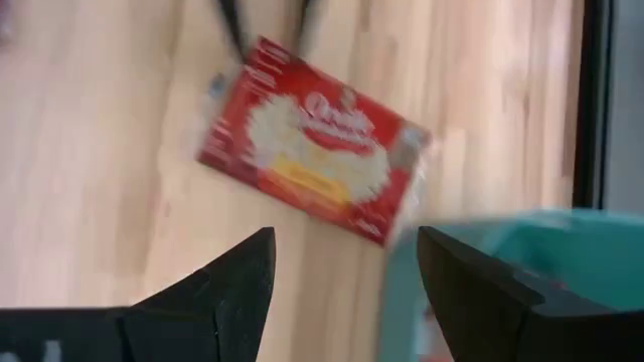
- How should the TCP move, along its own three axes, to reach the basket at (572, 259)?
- 19.5 centimetres to the right, 9.6 centimetres down and 12.9 centimetres forward.
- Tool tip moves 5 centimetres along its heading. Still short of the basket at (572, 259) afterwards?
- yes
